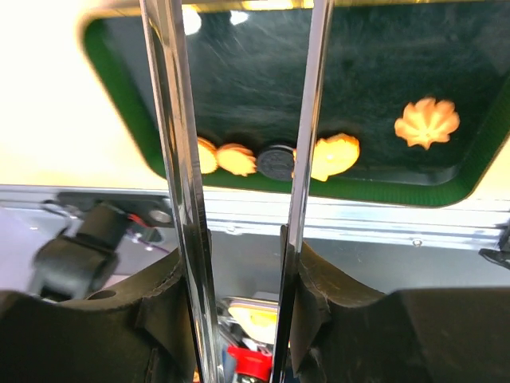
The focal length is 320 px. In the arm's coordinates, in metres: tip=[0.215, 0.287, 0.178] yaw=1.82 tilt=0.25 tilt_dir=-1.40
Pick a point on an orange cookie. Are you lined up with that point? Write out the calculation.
Orange cookie: pixel (427, 123)
Where the gripper would land: (296, 80)
Offset right in the image ~ 0.103 m
Offset up in the image ~ -0.019 m
Image right, in the arm's axes = (cos(yaw), sin(yaw)) = (cos(1.82), sin(1.82)) = (-0.247, 0.969)
Image up, in the arm's axes = (-sin(yaw), cos(yaw)) = (-0.969, -0.247)
Move = offset right * image right + offset up * image up = 0.103 * (-0.247, 0.969) + (-0.019) * (-0.969, -0.247) = (-0.007, 0.104) m
Target = tip + move = (0.215, 0.287) + (-0.007, 0.104) = (0.208, 0.391) m
Distance to move = sqrt((-0.007)**2 + 0.104**2) = 0.104 m
Lined up (within 0.02 m)? 0.104 >= 0.02, so no
